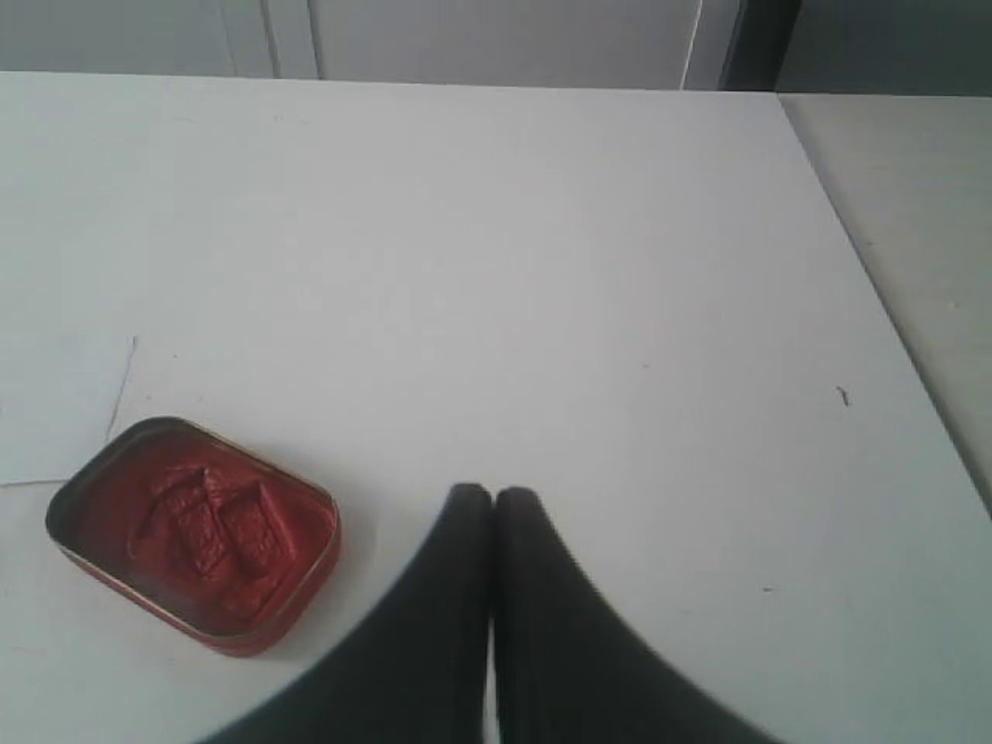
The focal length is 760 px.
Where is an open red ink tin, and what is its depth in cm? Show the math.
Pixel: (196, 529)
Edge pixels: (149, 611), (241, 449)
Apparent size = sqrt((241 - 149)^2 + (611 - 449)^2) = 186 px
Actual size: about 8.6 cm
Distance from the camera = focal length * actual size / apparent size = 760 * 8.6 / 186 = 35.1 cm
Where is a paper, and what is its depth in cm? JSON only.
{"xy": [55, 406], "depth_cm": 44.0}
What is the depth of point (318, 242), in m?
0.543
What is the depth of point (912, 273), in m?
0.529
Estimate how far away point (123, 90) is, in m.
0.684
